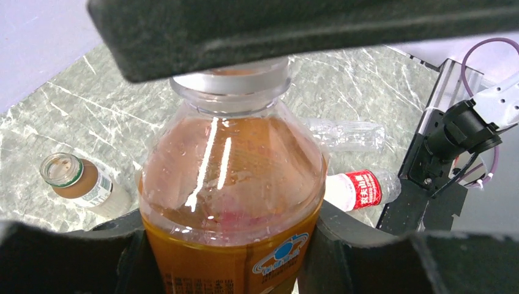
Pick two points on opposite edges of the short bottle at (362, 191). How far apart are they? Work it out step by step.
True size ≈ 6.1 cm
Edge pixels: (359, 171), (365, 207)
Size in pixels = sqrt((365 - 359)^2 + (207 - 171)^2) = 36 px
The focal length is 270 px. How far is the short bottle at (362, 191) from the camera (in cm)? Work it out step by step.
Distance from the camera = focal length * true size / size in pixels = 270 * 6.1 / 36 = 45.8 cm
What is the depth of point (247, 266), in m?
0.067
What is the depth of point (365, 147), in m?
0.530
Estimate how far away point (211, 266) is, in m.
0.065
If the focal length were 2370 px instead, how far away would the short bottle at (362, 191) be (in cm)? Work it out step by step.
Distance from the camera = focal length * true size / size in pixels = 2370 * 6.1 / 36 = 401.6 cm
